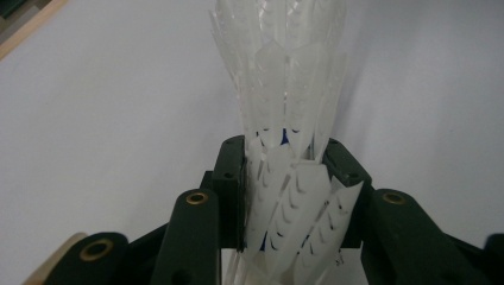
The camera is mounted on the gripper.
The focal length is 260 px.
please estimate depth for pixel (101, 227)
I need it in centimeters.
14.5 centimeters
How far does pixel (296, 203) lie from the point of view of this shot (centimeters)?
7.4 centimeters
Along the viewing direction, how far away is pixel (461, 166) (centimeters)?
11.6 centimeters
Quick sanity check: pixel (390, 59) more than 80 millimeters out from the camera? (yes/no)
yes
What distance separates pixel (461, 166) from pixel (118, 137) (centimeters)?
19.7 centimeters
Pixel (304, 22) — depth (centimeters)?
8.8 centimeters
